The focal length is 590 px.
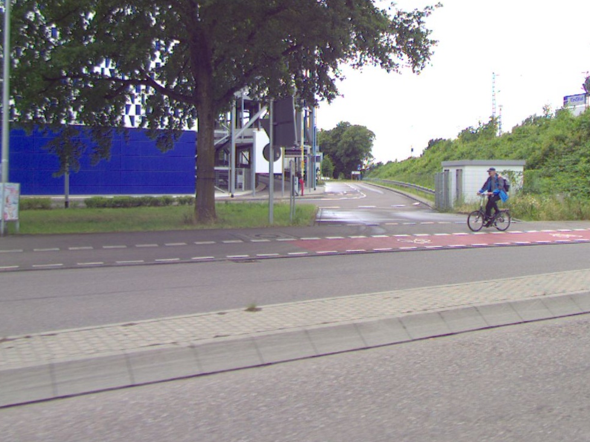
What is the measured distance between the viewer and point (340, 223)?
17.8 m

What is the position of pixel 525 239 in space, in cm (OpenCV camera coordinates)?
(598, 43, 1570)

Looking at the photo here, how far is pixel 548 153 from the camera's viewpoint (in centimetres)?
3695

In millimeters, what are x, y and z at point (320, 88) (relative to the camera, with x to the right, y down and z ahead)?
(1116, -5526, 25358)

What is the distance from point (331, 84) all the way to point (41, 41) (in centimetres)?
1215

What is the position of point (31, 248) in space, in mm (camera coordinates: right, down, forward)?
(-5328, 521, 11946)

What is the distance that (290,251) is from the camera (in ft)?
41.7

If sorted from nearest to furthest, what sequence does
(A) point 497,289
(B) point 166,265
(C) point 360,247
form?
(A) point 497,289 → (B) point 166,265 → (C) point 360,247

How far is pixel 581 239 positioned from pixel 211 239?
9572 millimetres

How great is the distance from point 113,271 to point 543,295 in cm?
645

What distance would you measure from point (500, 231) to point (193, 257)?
9.47 m

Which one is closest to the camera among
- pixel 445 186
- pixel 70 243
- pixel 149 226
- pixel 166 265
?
pixel 166 265

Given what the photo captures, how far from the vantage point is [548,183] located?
29504mm

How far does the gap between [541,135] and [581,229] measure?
25.6 m

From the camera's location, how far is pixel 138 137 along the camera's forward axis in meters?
41.7

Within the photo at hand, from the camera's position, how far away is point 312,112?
181 ft

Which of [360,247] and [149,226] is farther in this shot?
[149,226]

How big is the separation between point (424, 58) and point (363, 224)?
710 centimetres

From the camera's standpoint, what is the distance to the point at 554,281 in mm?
7424

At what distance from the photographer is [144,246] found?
41.7 feet

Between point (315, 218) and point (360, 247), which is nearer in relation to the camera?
point (360, 247)

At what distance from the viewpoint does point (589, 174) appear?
2852cm

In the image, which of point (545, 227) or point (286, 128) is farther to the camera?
point (545, 227)
